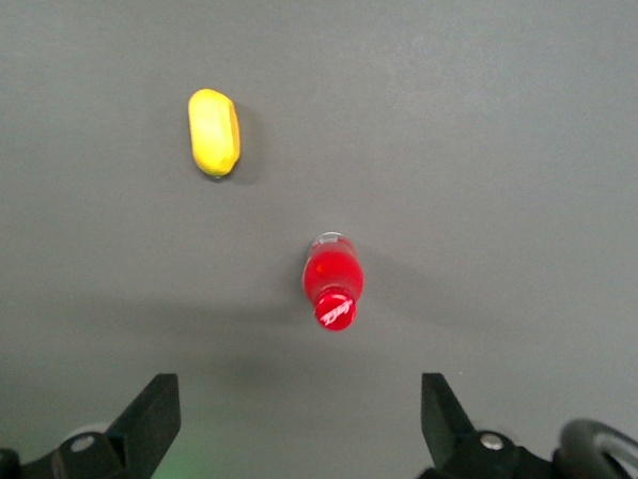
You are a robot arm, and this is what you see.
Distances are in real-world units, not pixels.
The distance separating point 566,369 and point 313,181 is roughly 366mm.
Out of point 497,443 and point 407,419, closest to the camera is point 497,443.
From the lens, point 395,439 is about 488mm away.
